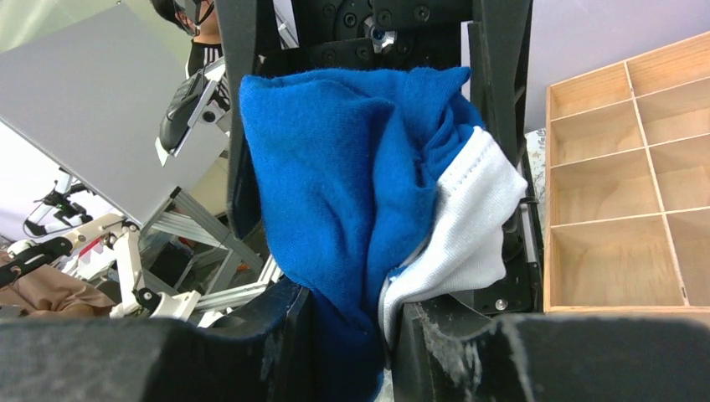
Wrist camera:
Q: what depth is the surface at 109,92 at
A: The surface at 109,92 sits about 186.2 cm away.
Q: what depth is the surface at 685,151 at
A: The surface at 685,151 sits about 42.1 cm away.
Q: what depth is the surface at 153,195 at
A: The surface at 153,195 sits about 201.4 cm away.
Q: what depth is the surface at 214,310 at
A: The surface at 214,310 sits about 88.9 cm away.
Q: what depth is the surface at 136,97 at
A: The surface at 136,97 sits about 195.7 cm away.
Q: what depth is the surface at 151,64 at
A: The surface at 151,64 sits about 201.7 cm away.
